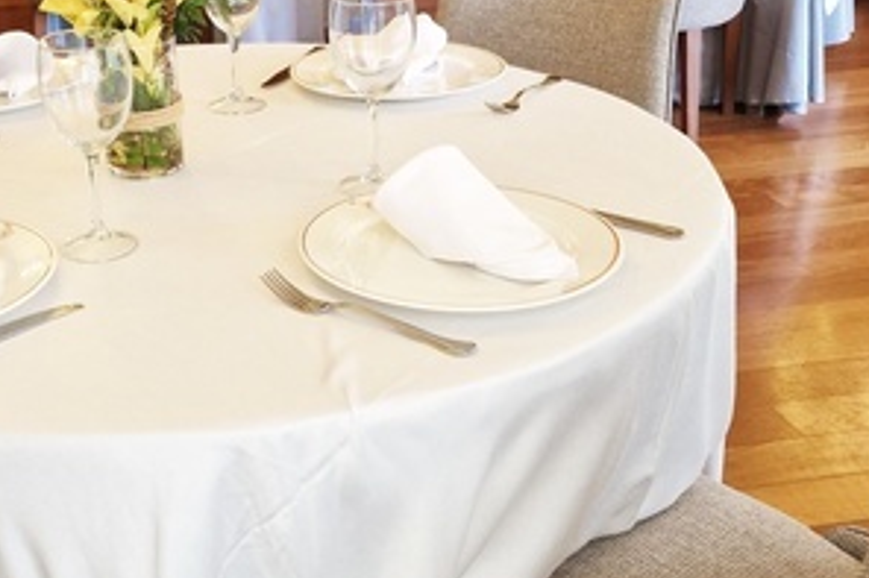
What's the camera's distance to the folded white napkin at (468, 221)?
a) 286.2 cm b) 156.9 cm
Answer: b
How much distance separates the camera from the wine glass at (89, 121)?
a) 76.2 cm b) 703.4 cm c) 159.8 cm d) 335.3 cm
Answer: c
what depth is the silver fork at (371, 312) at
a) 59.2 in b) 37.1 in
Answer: a
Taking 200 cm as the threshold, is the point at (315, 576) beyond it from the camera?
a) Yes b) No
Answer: b
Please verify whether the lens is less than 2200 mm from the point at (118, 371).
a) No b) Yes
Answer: b
